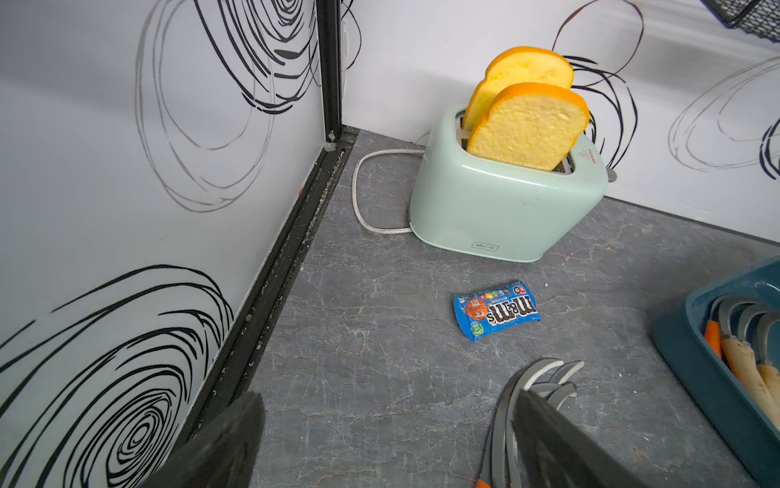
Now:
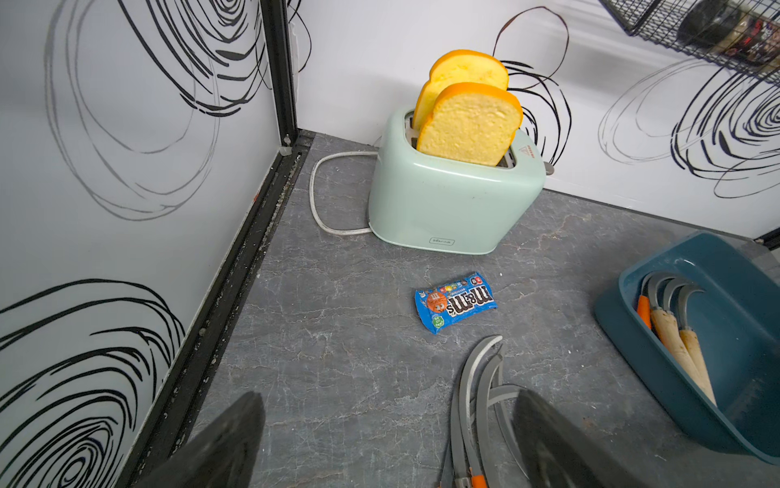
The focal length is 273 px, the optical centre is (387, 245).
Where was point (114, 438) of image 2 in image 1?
[172, 408]
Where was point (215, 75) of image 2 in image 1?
[272, 73]
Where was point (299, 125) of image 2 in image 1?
[344, 121]
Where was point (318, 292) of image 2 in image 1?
[357, 289]
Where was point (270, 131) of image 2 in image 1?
[317, 127]
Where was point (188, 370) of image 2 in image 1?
[235, 353]
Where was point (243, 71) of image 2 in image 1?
[297, 69]
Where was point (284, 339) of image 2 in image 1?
[323, 332]
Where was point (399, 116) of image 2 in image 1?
[449, 116]
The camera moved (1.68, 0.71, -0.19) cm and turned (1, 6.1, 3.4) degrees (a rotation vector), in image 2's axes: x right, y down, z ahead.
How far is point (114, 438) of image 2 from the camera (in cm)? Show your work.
Same point in image 1: (172, 408)
Lens distortion: small, but non-square pixels can throw off triangulation
Depth ≈ 27.6 cm
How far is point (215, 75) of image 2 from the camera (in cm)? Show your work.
Same point in image 1: (272, 73)
Lens distortion: small, but non-square pixels can throw off triangulation
Depth ≈ 33.7 cm
